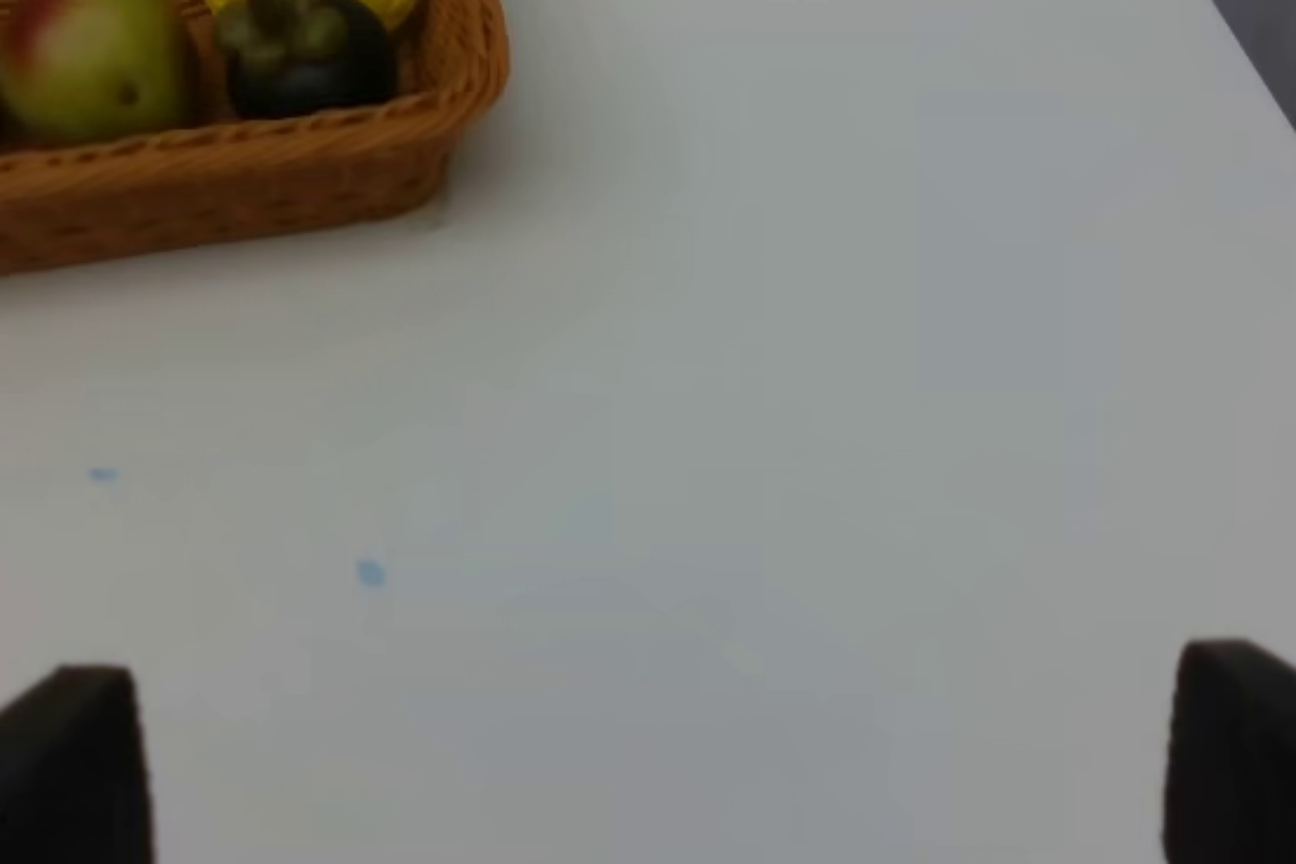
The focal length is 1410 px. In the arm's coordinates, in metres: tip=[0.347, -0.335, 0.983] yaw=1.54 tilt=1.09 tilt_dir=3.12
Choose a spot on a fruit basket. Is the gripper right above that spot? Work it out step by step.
Fruit basket: pixel (222, 180)
Spot straight below the gripper: below the image
Error right in the image ≈ -0.145 m
Error up in the image ≈ 0.324 m
Image right, in the arm's axes = (cos(yaw), sin(yaw)) = (cos(1.54), sin(1.54)) = (0.031, 1.000)
Image up, in the arm's axes = (-sin(yaw), cos(yaw)) = (-1.000, 0.031)
Move = error right × image right + error up × image up = -0.145 × (0.031, 1.000) + 0.324 × (-1.000, 0.031) = (-0.328, -0.135) m
Goal = tip + move = (0.347, -0.335) + (-0.328, -0.135) = (0.019, -0.470) m
Length of the move = √((-0.328)² + (-0.135)²) = 0.355 m
Lined up (within 0.02 m)? 0.355 ≥ 0.02, so no
